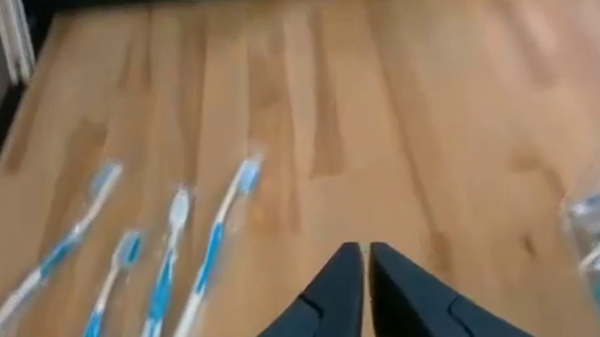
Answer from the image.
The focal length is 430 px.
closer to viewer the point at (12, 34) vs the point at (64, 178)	the point at (64, 178)
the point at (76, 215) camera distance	14.3 inches
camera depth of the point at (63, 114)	17.1 inches
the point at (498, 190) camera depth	13.3 inches
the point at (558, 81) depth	15.7 inches
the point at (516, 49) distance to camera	16.9 inches
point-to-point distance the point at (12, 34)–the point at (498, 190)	19.9 inches
